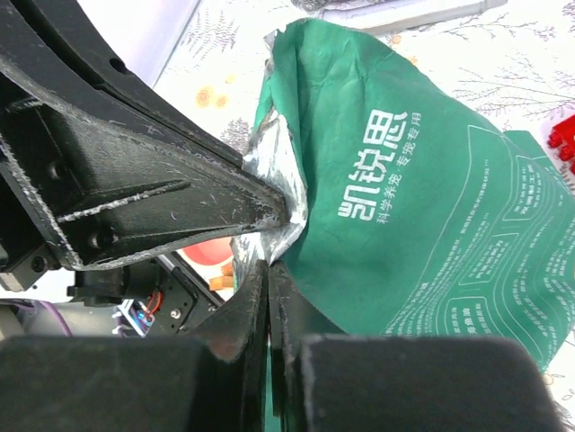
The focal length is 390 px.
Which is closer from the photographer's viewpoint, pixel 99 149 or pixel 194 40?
pixel 99 149

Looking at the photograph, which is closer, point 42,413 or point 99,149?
point 42,413

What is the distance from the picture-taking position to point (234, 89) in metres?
0.60

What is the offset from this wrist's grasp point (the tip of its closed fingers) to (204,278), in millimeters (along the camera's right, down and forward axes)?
(-115, 71, 412)

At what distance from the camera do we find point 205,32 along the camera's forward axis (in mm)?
657

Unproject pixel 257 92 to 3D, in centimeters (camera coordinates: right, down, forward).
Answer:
(-4.5, -18.3, 57.7)

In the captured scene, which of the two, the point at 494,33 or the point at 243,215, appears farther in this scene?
the point at 494,33

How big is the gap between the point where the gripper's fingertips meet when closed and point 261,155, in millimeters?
43

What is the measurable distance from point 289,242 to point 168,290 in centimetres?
49.1

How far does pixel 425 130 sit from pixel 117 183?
112 mm

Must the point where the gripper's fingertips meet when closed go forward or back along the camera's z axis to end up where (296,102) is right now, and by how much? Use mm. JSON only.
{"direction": "back", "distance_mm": 20}

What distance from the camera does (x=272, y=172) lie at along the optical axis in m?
0.14

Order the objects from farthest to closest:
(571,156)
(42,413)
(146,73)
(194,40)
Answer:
(146,73) > (194,40) > (571,156) > (42,413)

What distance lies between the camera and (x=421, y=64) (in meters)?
0.46

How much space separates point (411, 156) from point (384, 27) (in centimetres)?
39.8

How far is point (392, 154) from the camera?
5.43 inches

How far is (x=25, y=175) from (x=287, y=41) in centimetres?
9.6

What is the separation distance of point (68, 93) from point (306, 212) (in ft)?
0.28

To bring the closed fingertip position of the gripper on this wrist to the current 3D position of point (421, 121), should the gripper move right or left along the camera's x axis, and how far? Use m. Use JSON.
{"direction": "right", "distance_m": 0.054}

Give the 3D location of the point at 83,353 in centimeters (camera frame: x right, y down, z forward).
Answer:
(-1.8, 1.2, 3.2)

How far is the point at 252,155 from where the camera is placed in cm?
13.8

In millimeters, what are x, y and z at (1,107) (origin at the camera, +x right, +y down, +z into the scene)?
(-90, -34, 118)

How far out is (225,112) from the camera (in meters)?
0.60

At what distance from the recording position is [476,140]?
148 millimetres

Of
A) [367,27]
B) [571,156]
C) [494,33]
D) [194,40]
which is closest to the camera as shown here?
[571,156]

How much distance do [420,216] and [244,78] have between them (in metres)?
0.50

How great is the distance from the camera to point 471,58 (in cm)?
43.7
